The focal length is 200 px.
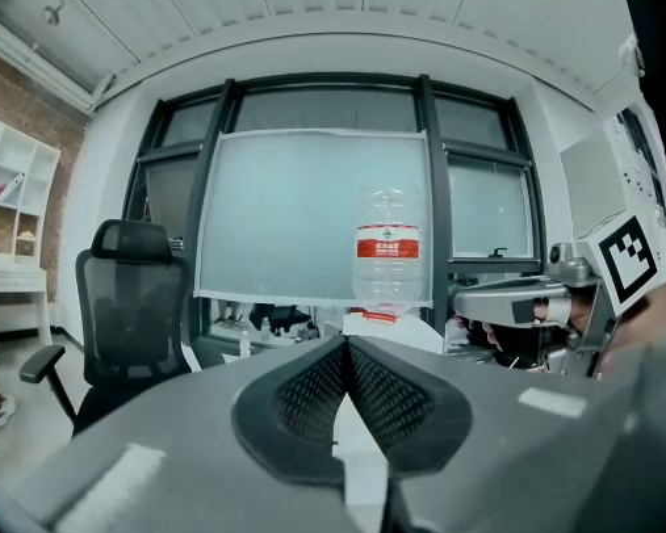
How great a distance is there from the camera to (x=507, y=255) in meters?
1.125

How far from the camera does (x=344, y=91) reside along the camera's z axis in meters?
1.250

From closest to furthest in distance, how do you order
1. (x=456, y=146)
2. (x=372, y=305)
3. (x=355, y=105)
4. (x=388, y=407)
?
(x=388, y=407), (x=372, y=305), (x=456, y=146), (x=355, y=105)

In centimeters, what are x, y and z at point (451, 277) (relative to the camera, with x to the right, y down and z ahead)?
(76.3, 8.6, 117.0)

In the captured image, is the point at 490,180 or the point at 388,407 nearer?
the point at 388,407

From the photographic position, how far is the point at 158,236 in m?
0.699

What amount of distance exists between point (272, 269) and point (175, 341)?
26.90 inches

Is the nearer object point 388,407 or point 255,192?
point 388,407

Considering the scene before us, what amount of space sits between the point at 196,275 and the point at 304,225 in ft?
2.787

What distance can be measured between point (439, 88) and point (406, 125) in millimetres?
507

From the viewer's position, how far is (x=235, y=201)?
1.253 meters

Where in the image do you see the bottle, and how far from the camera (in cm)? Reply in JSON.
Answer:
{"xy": [389, 261], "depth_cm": 56.4}

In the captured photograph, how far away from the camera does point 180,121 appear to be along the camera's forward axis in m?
1.335

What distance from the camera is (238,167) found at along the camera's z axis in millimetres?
1247

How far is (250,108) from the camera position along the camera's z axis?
1304 mm

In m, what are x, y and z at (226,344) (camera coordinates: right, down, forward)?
(-0.725, 0.547, 1.252)

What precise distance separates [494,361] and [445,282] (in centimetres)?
64.7

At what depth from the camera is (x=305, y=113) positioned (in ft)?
4.163
